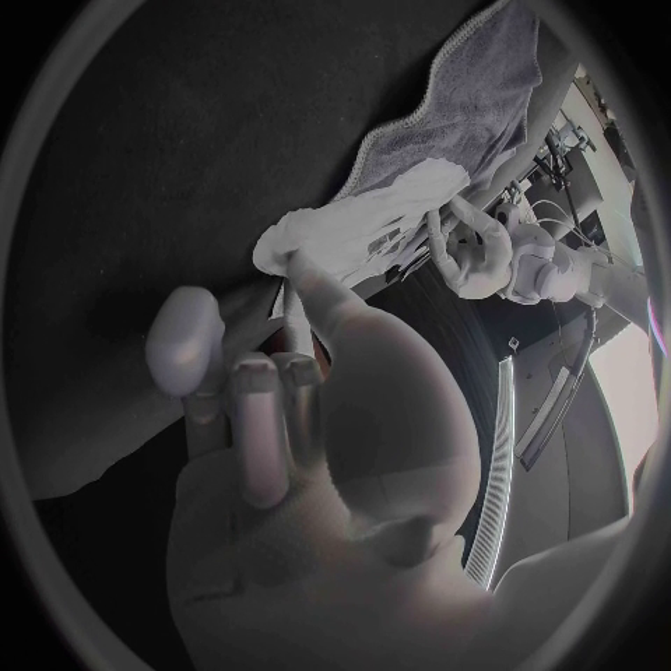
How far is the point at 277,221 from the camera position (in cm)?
8.6

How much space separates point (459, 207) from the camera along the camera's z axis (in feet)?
0.62

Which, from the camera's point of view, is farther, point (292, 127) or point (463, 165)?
point (463, 165)

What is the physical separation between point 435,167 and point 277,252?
0.14m

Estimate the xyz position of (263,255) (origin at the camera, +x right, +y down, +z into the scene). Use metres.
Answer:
(-0.037, -0.036, 0.099)

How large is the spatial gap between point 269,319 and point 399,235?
17.3 cm

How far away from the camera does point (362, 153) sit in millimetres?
73

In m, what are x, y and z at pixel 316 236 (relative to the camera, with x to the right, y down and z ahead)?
(-0.009, -0.052, 0.117)

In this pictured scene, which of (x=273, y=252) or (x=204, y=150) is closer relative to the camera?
(x=204, y=150)

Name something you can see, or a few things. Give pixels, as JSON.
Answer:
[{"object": "mat", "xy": [474, 102]}, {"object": "mask", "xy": [351, 228]}]

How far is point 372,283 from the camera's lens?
398 mm

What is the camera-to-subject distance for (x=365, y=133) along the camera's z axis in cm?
6.7

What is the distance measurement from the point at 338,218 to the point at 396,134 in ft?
0.18

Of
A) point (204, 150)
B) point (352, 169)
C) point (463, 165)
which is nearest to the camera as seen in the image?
point (204, 150)

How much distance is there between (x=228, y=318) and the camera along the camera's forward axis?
0.422 feet

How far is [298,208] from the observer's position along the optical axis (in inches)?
3.44

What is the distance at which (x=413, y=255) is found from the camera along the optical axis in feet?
1.26

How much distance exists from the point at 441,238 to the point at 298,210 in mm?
211
